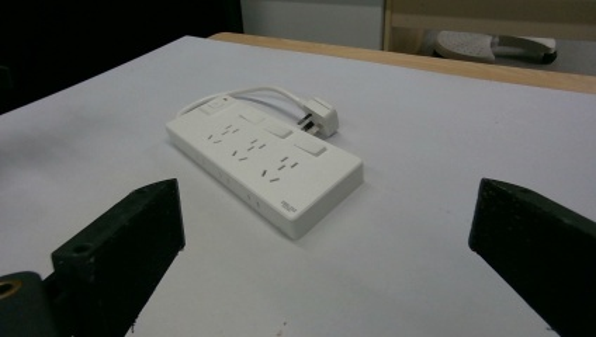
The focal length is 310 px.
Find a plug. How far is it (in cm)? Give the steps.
Position in the image: (319, 122)
Endpoints: (306, 114), (338, 122)
Size in the image = √((338 − 306)² + (122 − 114)²) = 33 px
True size ≈ 3.4 cm
Depth = focal length × true size ÷ size in the image = 310 × 3.4 ÷ 33 = 31.9 cm
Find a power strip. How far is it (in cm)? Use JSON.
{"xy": [293, 176], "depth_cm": 25.2}
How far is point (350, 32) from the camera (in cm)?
155.5
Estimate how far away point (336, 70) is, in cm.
45.2
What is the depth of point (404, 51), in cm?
171.2
